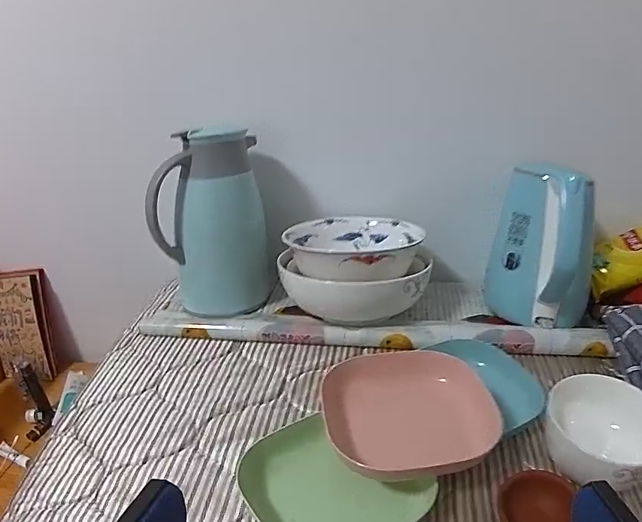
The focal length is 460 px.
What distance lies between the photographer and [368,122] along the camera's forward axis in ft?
2.07

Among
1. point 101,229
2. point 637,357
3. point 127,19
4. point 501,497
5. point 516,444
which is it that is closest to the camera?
point 501,497

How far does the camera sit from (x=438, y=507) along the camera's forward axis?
1.062 ft

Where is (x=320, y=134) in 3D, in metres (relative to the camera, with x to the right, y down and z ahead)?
(-0.004, -0.181, 0.644)

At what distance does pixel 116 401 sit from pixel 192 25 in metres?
0.51

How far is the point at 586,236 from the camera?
510mm

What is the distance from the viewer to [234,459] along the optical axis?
38.6cm

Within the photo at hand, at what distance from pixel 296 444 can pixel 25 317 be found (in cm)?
67.4

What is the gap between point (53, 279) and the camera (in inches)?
30.88

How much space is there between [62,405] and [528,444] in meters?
0.68

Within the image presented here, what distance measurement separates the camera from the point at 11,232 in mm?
756

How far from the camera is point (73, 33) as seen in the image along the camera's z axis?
606 mm

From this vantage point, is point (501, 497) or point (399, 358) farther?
point (399, 358)

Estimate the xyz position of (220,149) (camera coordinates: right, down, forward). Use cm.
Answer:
(-12.5, -14.0, 55.4)

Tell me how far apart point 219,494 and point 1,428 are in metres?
0.59

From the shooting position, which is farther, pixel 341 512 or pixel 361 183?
pixel 361 183

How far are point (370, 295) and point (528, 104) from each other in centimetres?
36.4

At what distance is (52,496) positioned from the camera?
339mm

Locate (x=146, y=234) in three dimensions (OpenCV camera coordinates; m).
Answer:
(-0.289, -0.053, 0.732)

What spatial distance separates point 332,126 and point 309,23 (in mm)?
156

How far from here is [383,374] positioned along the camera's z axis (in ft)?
1.36

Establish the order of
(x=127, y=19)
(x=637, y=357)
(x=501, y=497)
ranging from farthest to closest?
(x=127, y=19), (x=637, y=357), (x=501, y=497)

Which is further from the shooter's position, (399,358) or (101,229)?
(101,229)
